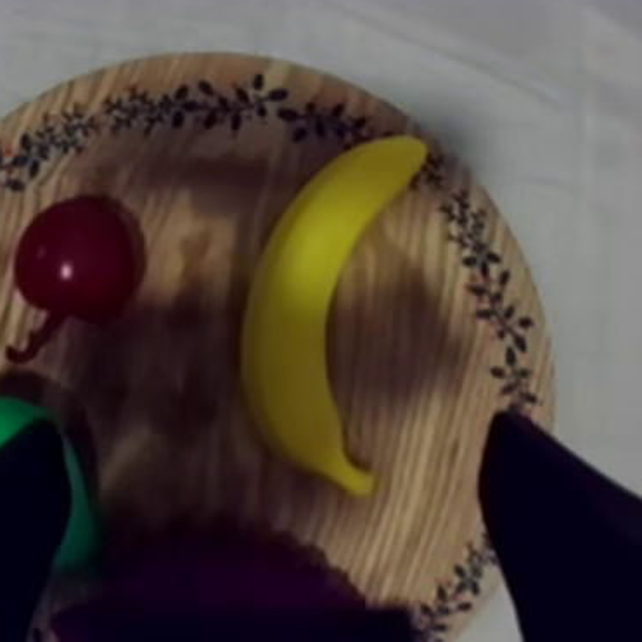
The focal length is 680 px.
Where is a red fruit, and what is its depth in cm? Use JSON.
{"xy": [78, 250], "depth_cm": 22.4}
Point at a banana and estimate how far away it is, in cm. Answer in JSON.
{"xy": [364, 177], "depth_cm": 25.2}
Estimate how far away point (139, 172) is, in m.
0.265
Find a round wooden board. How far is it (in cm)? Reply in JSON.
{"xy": [194, 134], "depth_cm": 26.7}
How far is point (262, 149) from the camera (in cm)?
27.3
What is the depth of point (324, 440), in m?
0.259
